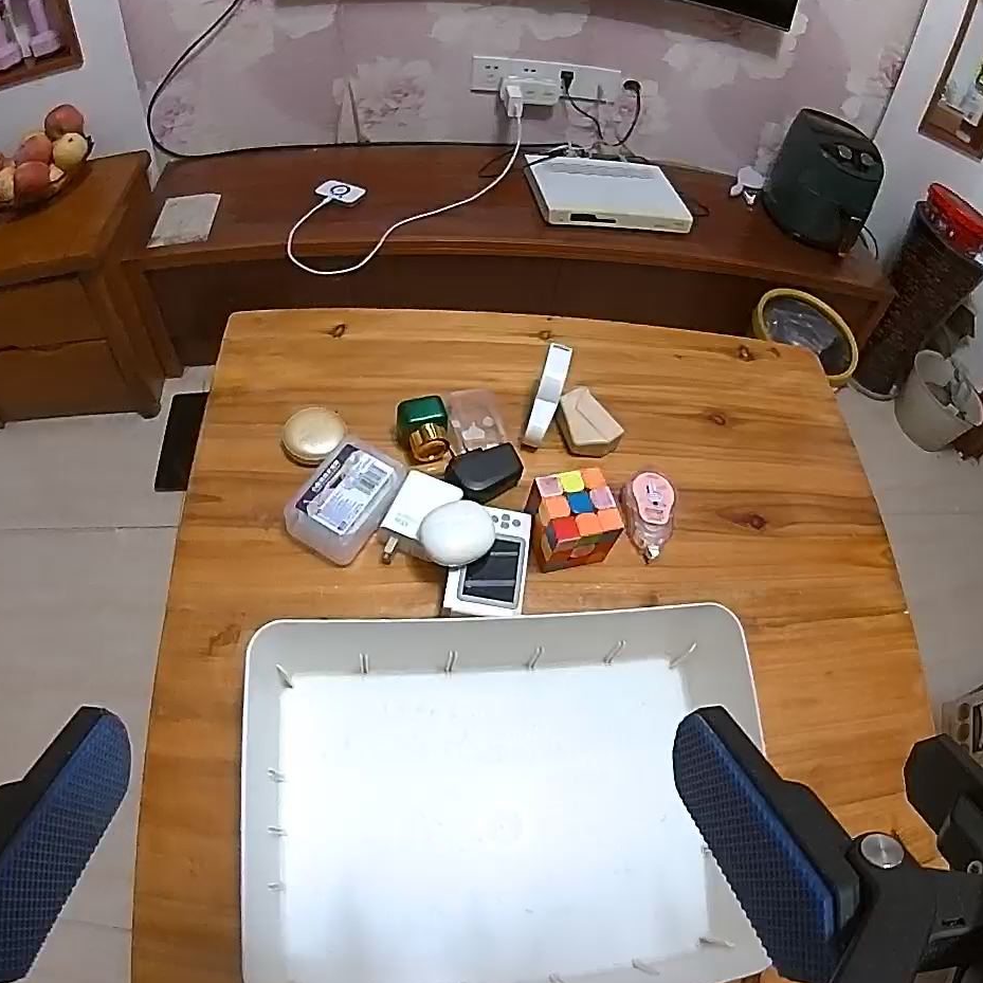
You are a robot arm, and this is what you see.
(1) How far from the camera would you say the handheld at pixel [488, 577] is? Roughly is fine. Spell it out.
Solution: Four hundred forty-seven millimetres.
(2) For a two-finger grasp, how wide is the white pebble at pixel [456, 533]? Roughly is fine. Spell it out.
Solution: Fifty-two millimetres.
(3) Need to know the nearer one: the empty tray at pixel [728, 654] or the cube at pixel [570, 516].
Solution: The empty tray.
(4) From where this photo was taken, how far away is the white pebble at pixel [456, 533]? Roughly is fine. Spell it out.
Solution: Four hundred thirty-six millimetres.
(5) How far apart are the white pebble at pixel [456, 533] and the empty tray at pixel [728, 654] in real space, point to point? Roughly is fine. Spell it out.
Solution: Two hundred one millimetres.
